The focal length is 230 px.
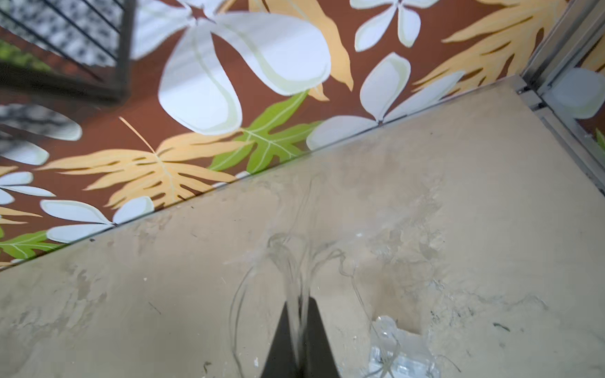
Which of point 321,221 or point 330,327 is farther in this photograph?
point 321,221

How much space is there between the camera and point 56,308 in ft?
1.26

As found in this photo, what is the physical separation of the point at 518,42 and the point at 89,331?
703 mm

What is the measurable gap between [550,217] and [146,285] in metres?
0.53

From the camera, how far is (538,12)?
261 mm

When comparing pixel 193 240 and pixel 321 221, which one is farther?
pixel 193 240

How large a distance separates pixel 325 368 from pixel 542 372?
284 mm

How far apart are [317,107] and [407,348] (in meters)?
0.27

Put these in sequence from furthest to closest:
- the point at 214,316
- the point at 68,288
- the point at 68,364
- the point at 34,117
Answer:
the point at 68,288
the point at 68,364
the point at 214,316
the point at 34,117

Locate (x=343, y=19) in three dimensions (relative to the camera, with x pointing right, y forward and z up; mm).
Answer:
(38, 213, 147)

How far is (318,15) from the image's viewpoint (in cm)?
20.4

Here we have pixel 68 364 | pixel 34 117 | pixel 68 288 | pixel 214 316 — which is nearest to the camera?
pixel 34 117

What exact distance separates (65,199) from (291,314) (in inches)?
16.51

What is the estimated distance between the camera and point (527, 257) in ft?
0.82

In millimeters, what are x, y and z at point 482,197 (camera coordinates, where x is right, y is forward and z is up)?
(211, 281, -9)

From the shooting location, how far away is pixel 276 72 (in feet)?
0.80

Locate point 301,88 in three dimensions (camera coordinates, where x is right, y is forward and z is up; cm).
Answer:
(-0.2, 26.9, 11.0)

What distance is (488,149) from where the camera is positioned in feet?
0.98

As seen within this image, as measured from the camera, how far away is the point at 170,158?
1.042 feet

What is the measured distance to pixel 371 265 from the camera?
0.29m

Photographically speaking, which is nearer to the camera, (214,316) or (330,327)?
(330,327)

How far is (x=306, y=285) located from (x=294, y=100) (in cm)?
21.4

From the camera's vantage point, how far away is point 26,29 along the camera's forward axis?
0.16 m
